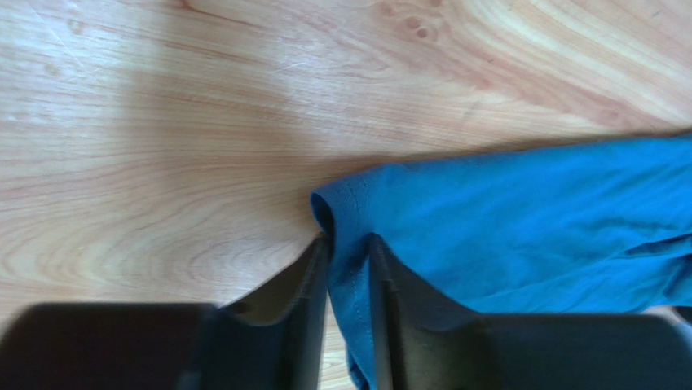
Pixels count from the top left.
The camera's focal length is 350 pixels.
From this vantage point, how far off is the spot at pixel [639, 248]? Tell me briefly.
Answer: About 0.278 meters from the camera.
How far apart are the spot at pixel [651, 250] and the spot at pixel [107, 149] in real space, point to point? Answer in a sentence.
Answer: I'd say 0.376 meters.
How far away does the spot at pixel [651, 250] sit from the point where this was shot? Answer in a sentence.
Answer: That's 0.285 meters.
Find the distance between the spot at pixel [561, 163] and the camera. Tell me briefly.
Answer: Looks like 0.184 meters.
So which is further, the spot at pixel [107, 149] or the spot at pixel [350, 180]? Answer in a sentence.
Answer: It would be the spot at pixel [350, 180].
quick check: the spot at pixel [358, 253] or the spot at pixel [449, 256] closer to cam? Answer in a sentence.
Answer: I'd say the spot at pixel [358, 253].
